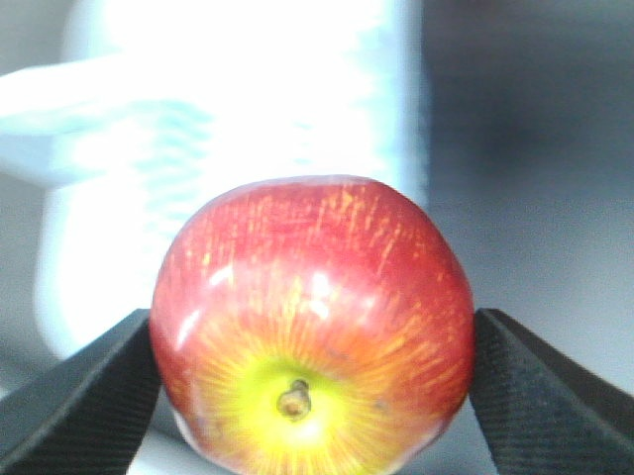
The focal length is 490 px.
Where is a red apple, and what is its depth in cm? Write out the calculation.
Location: (312, 327)
Endpoints: (150, 326), (473, 326)
Span in pixels = 473 - 150 = 323 px
Real span ≈ 7.1 cm
Depth = focal length · real span / span in pixels = 490 · 7.1 / 323 = 10.8 cm
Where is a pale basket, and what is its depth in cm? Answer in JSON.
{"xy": [248, 118], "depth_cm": 38.1}
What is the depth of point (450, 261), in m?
0.119
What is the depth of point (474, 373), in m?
0.115
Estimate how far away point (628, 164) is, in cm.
34.2
